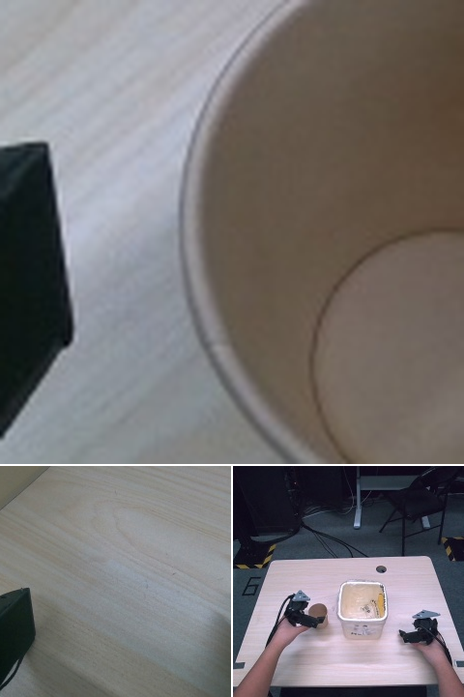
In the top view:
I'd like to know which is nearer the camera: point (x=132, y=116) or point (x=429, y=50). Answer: point (x=429, y=50)
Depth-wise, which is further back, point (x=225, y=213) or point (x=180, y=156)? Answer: point (x=180, y=156)
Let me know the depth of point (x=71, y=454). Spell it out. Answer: one hundred seventy-seven millimetres
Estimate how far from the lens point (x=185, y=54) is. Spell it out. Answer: two hundred six millimetres
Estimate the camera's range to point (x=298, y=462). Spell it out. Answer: eighty-eight millimetres
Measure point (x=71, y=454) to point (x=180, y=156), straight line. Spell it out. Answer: sixty-two millimetres
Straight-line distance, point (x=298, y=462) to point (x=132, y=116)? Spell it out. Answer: one hundred twenty-six millimetres
